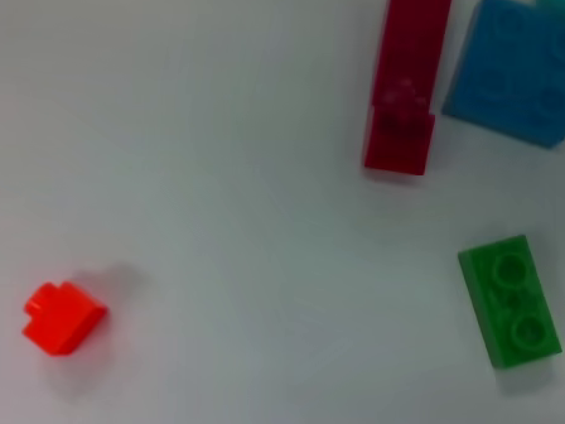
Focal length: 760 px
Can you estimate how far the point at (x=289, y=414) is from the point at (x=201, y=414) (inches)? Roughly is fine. 1
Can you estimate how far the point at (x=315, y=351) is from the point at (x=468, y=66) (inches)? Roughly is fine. 3
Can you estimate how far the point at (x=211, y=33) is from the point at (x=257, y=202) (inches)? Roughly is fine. 2
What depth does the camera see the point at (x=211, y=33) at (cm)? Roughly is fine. 21
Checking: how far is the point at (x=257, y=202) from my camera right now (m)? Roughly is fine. 0.20
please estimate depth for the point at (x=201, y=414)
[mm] 193
